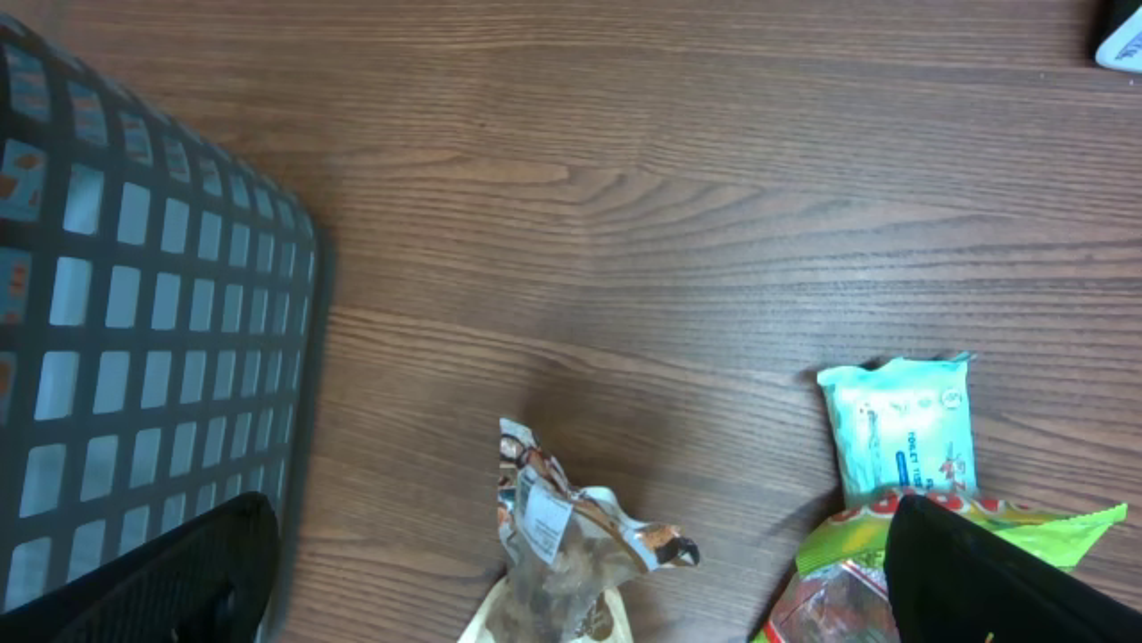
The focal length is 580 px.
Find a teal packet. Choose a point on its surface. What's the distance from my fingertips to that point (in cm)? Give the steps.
Where the fingertips would meet: pixel (568, 528), depth ≈ 9.5 cm
Teal packet: pixel (898, 402), depth ≈ 32.4 cm
Forward = object depth - fingertip depth = 32.4 - 9.5 = 22.9 cm
Right of the fingertips ≈ 18.3 cm
Down from the fingertips ≈ 1.1 cm
Straight-line distance = sqrt(forward^2 + right^2 + down^2) = sqrt(22.9^2 + 18.3^2 + 1.1^2) = 29.3 cm
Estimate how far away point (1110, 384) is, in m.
0.337
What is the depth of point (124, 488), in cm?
25.2
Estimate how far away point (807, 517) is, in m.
0.362
